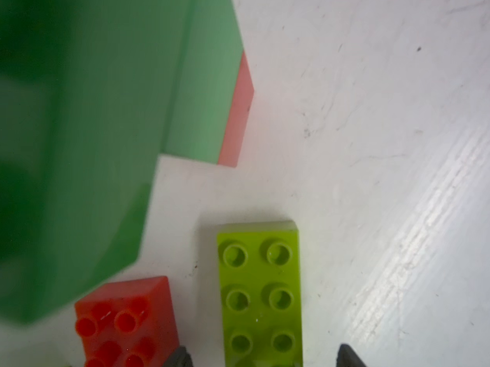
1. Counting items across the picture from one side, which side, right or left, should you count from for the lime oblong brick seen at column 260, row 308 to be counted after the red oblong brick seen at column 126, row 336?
left
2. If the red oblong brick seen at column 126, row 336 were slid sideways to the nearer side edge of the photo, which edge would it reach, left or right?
left
